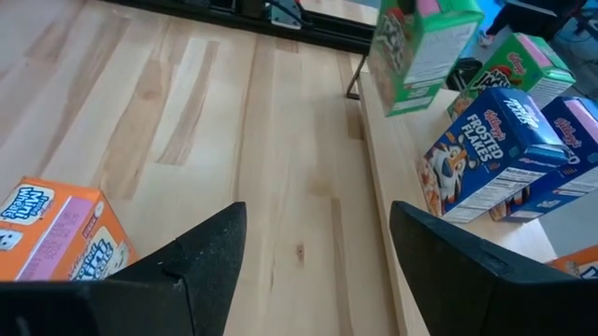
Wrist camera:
Question: Which is positioned closer to the gripper's fingertips, the orange cereal box seen at column 577, row 264 or the blue cereal box seen at column 499, row 148?
Answer: The blue cereal box

Question: The orange cereal box seen at column 577, row 264 doesn't move. Which direction in the frame, up or down, does the green box seen at column 524, row 66 have to travel to reach it?
Answer: Down

Question: which way should the gripper go, right or left, to line up with the green box seen at column 524, row 66?
Answer: Right

